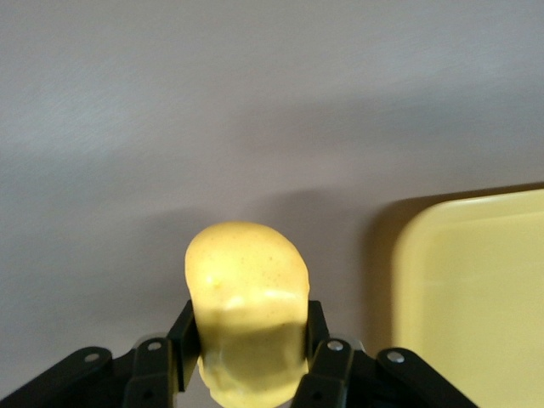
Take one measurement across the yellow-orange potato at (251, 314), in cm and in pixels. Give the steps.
Real size ≈ 4.6 cm
Opposite edges: (191, 314), (307, 314)
Size in pixels = 307 − 191 = 116 px
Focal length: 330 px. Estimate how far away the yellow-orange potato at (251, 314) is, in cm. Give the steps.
Depth = focal length × real size ÷ size in pixels = 330 × 4.6 ÷ 116 = 13.1 cm
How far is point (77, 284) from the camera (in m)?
0.203
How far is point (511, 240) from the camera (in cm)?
21.7
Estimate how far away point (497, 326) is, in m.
0.232
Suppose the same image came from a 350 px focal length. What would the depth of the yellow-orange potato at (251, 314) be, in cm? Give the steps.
Depth = focal length × real size ÷ size in pixels = 350 × 4.6 ÷ 116 = 13.9 cm
